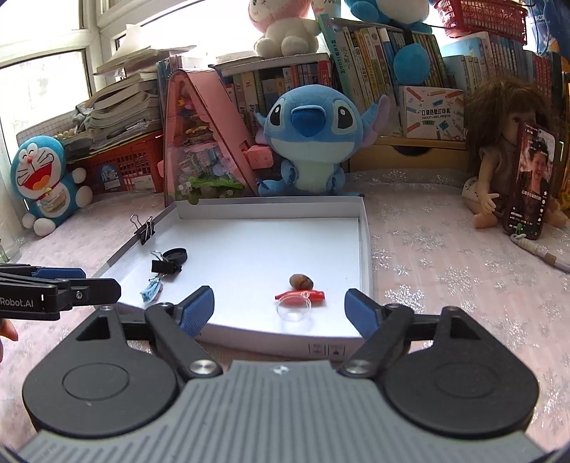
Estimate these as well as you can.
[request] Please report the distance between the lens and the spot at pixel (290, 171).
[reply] Roughly 0.384 meters.
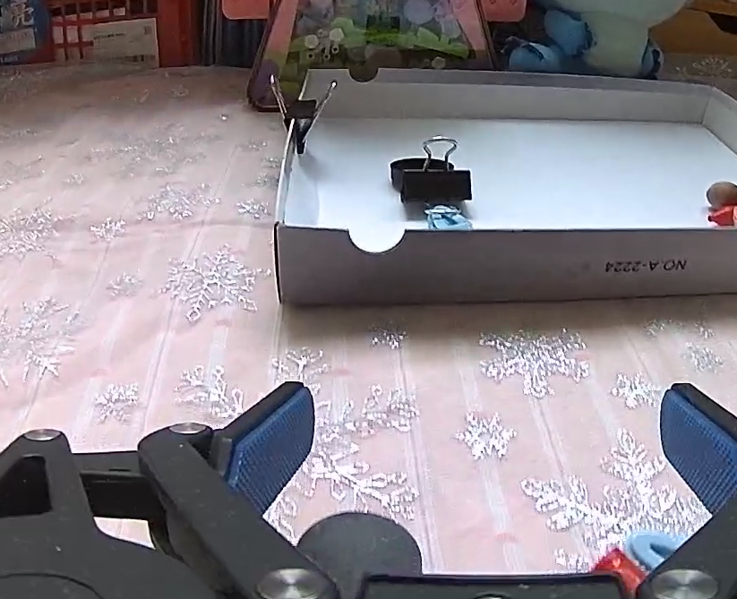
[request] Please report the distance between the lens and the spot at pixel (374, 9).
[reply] Roughly 0.448 meters.
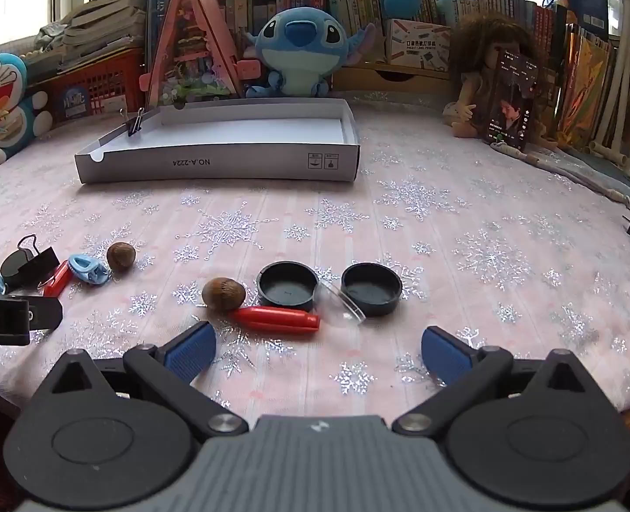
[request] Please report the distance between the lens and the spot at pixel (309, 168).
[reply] Roughly 0.282 meters.
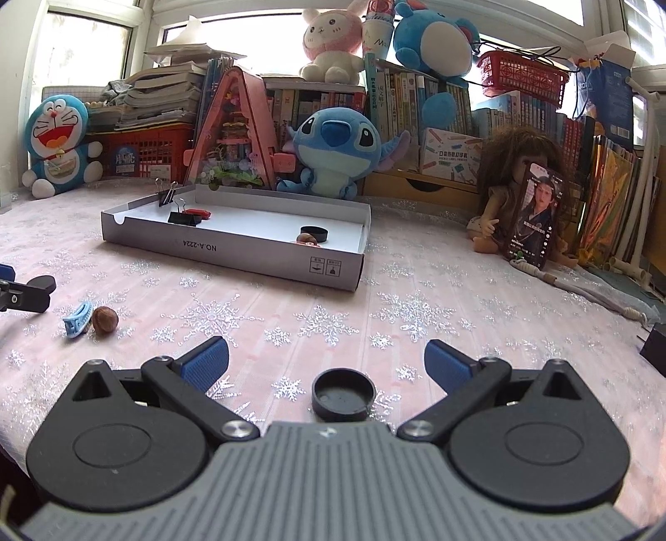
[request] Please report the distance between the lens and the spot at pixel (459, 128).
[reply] Roughly 0.567 meters.
